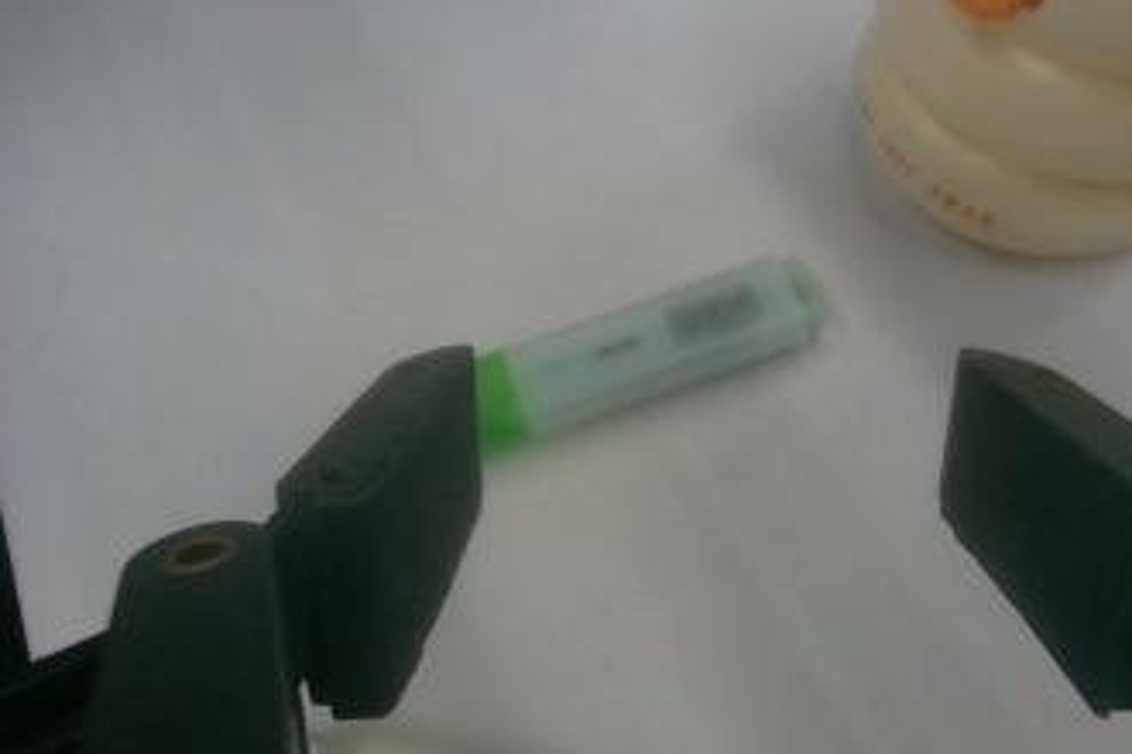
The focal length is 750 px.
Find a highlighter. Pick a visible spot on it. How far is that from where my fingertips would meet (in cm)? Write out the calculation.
Where the fingertips would meet: pixel (702, 386), depth ≈ 11.2 cm
Highlighter: pixel (656, 347), depth ≈ 18.5 cm
Forward = object depth − fingertip depth = 18.5 − 11.2 = 7.3 cm
Right of the fingertips ≈ -0.6 cm
Down from the fingertips ≈ -0.5 cm
Distance = √(forward² + right² + down²) = √(7.3² + (-0.6)² + (-0.5)²) = 7.3 cm
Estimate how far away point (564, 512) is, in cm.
18.5
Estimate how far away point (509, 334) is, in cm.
20.6
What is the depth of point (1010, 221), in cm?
18.8
